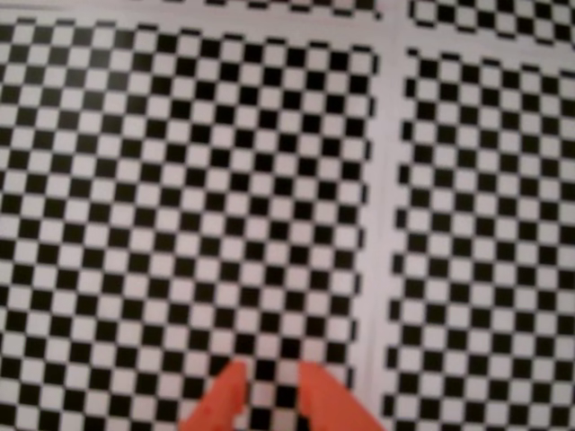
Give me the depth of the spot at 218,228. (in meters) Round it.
0.09
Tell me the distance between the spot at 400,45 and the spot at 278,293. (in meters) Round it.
0.08
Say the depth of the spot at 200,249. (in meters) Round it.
0.09
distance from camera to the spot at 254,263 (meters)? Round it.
0.09
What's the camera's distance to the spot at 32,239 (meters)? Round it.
0.08
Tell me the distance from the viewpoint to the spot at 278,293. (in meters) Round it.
0.09
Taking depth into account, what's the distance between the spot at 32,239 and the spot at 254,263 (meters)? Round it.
0.06
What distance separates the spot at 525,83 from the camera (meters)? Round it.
0.09
